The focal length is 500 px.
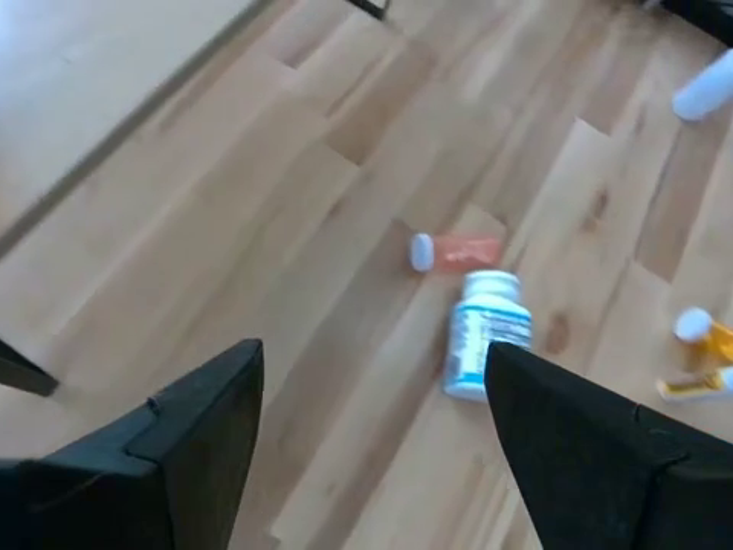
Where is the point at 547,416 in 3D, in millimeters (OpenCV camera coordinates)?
(30, 23, 83)

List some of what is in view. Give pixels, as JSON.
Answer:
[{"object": "white labelled bottle", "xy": [486, 330]}]

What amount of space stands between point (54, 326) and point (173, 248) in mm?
88

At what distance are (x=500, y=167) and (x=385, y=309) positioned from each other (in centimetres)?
16.4

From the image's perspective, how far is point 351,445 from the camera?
1.039 ft

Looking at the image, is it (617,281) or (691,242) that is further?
(691,242)

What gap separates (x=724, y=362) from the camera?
1.321 feet

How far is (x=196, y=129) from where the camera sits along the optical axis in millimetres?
367

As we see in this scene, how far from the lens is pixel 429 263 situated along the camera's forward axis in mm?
355

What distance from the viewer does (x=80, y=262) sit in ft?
1.033

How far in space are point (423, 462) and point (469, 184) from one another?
0.714 ft

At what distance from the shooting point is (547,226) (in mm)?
410

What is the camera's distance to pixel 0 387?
0.916 ft

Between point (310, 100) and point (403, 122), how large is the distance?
79 millimetres

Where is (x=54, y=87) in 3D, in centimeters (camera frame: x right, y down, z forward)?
(-12.8, -7.7, 19.5)

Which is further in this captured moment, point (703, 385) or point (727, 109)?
point (727, 109)

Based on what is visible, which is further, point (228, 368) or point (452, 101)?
point (452, 101)

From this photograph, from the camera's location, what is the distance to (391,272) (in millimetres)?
364
